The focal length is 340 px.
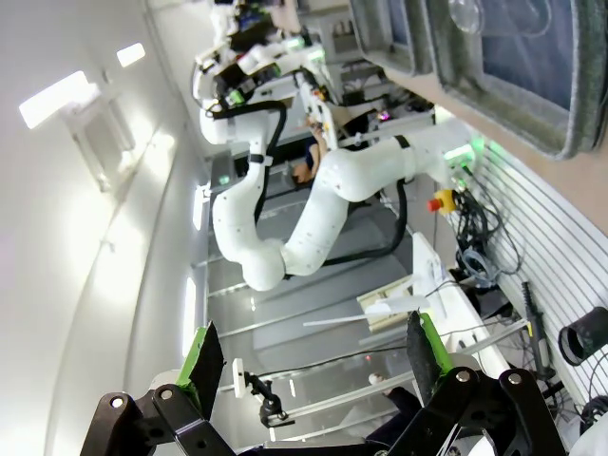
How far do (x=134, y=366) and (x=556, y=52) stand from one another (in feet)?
8.63

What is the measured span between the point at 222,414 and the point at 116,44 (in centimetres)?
434.3

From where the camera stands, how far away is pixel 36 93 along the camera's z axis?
1.82 meters

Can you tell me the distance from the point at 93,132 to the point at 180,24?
13.116ft

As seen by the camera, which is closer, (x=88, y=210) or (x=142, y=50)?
(x=88, y=210)

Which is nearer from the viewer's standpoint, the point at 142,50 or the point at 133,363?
the point at 133,363

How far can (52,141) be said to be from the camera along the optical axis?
1949 mm

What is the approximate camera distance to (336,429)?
8.090 feet

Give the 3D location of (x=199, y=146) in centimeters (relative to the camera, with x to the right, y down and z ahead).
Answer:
(-188.0, -167.4, 601.4)

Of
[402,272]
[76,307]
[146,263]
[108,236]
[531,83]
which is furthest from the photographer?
[402,272]

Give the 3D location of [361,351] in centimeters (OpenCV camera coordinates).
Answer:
(53.9, 102.2, 302.3)

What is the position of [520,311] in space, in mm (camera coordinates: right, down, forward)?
(578, 192, 783)

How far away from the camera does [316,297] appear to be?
145.57 inches

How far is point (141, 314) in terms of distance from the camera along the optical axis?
98.51 inches

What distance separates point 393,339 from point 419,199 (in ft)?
4.70

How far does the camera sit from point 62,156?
2.04 m

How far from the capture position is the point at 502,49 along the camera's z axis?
1.275 ft

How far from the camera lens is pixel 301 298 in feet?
12.13

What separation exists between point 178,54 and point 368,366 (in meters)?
5.96

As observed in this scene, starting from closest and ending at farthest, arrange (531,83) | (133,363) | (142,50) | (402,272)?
(531,83)
(133,363)
(402,272)
(142,50)

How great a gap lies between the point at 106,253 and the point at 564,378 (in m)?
2.71

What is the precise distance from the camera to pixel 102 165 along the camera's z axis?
8.466 ft

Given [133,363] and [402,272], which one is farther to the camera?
[402,272]
